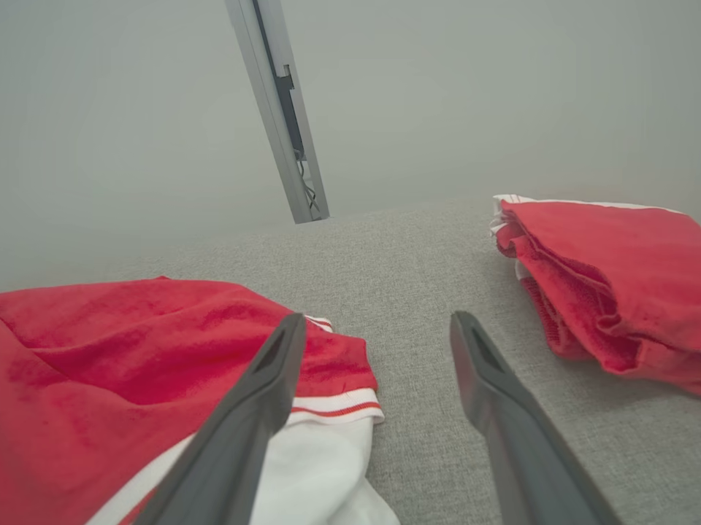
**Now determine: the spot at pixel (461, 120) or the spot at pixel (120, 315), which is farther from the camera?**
The spot at pixel (461, 120)

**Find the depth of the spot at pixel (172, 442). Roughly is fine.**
5 inches

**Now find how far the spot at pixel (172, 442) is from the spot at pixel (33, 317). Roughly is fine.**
5 inches

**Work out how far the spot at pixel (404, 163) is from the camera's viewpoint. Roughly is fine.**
27 inches

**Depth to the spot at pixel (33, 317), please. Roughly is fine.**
8 inches

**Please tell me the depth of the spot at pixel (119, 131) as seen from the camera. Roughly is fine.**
25 inches

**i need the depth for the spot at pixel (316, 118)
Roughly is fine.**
25 inches

